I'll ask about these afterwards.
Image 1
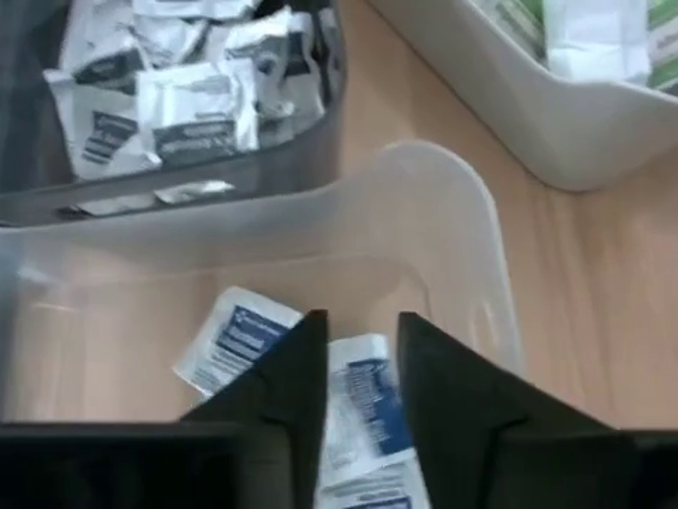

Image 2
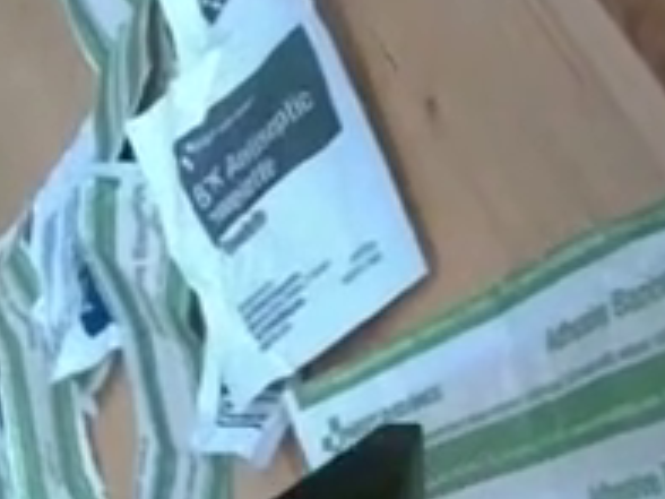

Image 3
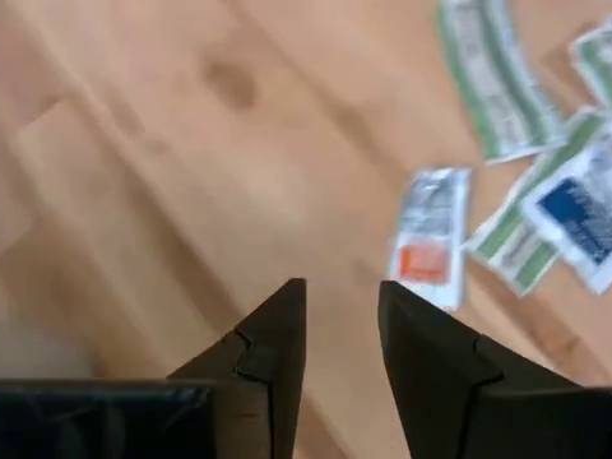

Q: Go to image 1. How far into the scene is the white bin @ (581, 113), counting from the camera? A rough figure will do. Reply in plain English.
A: Depth: 15 centimeters.
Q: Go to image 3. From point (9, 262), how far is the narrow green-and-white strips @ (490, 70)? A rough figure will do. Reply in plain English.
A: approx 25 centimeters
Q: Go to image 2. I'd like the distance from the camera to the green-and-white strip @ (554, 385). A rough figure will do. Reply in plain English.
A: 13 centimeters, roughly.
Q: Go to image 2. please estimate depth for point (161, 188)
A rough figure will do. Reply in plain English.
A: Depth: 20 centimeters.
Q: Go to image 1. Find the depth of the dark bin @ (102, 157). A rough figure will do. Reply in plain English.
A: That's 19 centimeters.
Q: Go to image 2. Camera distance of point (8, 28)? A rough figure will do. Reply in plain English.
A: It's about 26 centimeters away.
